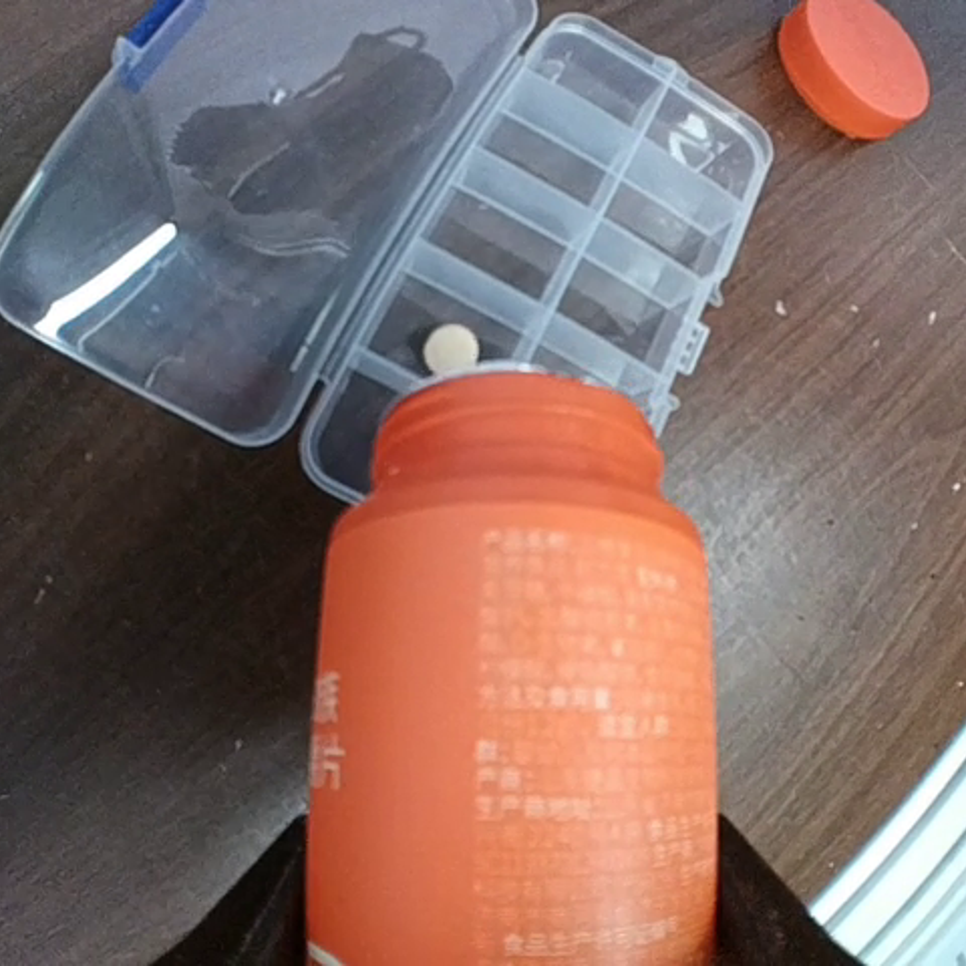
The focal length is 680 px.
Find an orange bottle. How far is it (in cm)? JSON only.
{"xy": [512, 775], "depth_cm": 6.1}
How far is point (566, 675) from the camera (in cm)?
6.5
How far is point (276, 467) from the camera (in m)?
0.14
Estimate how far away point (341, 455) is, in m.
0.13
